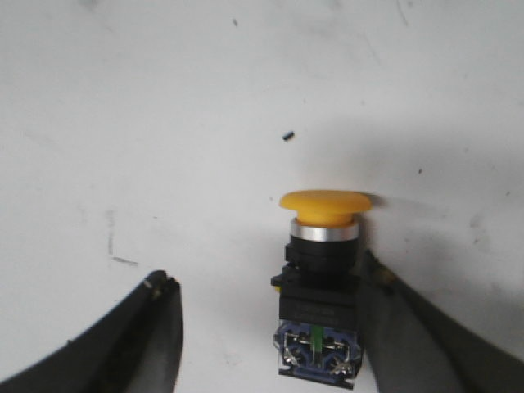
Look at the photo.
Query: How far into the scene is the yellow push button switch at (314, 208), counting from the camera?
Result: 0.157 m, roughly.
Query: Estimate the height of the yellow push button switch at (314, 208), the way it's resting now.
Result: It's 0.032 m tall.
